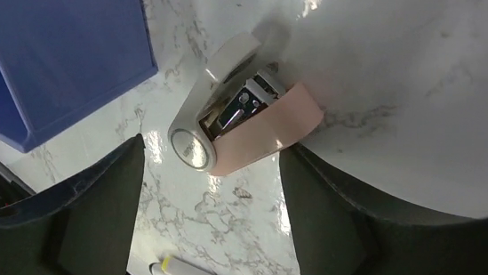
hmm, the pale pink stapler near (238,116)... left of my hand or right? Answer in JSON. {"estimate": "right"}
